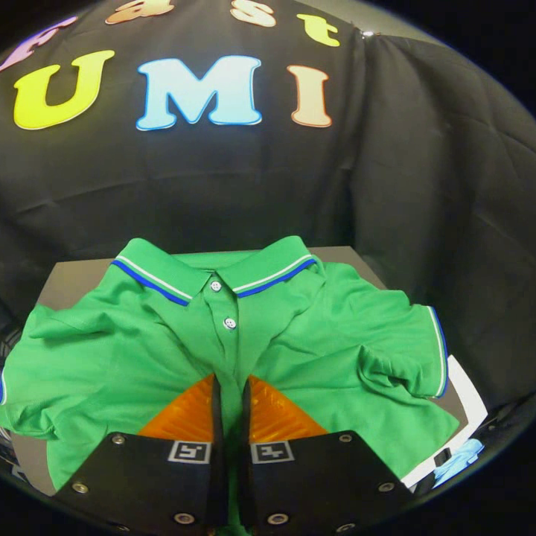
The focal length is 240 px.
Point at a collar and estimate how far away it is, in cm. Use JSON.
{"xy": [251, 270], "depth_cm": 21.2}
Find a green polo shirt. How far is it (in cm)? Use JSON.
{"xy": [269, 313], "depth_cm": 18.5}
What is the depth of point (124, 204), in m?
0.633
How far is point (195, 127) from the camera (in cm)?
55.0
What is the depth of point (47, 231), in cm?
56.8
